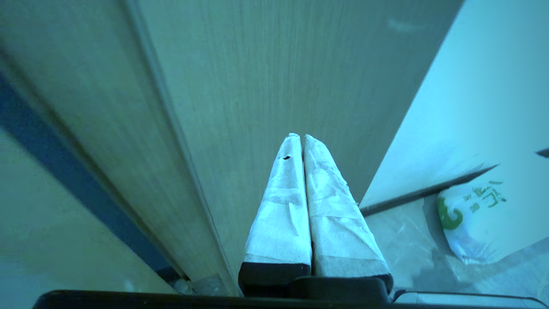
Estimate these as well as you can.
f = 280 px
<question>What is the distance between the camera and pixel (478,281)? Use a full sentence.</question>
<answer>The range from the camera to pixel (478,281) is 0.761 m.</answer>
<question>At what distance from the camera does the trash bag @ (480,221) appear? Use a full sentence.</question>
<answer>The trash bag @ (480,221) has a depth from the camera of 0.717 m.</answer>
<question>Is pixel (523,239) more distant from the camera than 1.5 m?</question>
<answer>No.</answer>
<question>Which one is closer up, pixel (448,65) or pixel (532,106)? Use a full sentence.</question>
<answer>Looking at pixel (448,65) and pixel (532,106), what sits nearer the lens is pixel (448,65).</answer>
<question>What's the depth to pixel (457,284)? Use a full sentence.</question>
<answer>The depth of pixel (457,284) is 0.755 m.</answer>
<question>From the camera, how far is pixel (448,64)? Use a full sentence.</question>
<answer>The camera is separated from pixel (448,64) by 0.466 m.</answer>
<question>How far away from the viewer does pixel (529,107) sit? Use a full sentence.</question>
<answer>The depth at pixel (529,107) is 0.697 m.</answer>
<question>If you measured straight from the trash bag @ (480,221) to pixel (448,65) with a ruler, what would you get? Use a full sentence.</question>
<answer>Pixel (448,65) lies at a distance from the trash bag @ (480,221) of about 0.468 m.</answer>
